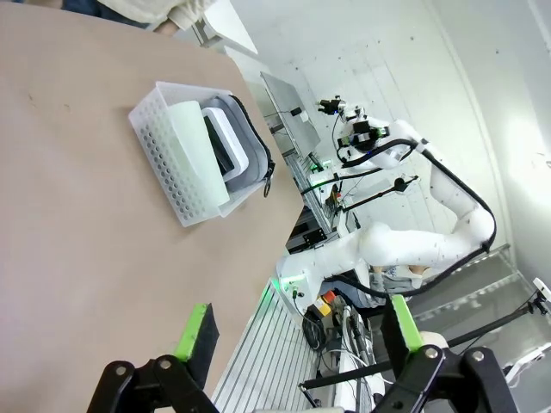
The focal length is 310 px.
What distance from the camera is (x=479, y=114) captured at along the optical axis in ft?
8.437

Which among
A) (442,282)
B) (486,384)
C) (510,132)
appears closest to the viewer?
(486,384)

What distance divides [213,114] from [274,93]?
1.395 metres

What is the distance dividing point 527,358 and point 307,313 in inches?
40.04

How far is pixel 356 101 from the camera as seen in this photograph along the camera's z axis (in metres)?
2.835

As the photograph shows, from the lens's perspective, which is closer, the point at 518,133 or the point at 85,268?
the point at 85,268

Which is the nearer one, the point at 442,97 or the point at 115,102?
the point at 115,102

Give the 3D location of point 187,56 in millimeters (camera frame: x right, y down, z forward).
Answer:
(-216, -379, 679)

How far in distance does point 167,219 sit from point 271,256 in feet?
1.043

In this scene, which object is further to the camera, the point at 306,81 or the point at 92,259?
the point at 306,81

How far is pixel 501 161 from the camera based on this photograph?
2570 millimetres

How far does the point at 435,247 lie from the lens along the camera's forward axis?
79.3 cm

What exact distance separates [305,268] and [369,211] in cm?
254.6

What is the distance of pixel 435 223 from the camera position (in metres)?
3.228

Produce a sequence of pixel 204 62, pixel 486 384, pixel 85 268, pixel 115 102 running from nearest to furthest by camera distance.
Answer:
pixel 486 384, pixel 85 268, pixel 115 102, pixel 204 62

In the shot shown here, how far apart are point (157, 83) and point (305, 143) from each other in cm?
167.6

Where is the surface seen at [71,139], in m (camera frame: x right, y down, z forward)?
(-0.241, -0.084, 0.306)

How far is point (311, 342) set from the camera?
40.32 inches

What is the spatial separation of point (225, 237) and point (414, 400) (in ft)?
1.625

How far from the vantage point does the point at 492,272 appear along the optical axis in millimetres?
3028

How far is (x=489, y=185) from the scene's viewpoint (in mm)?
2853

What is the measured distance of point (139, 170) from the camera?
40.4 cm

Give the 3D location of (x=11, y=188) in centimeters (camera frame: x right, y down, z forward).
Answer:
(-24.9, -2.2, 21.8)
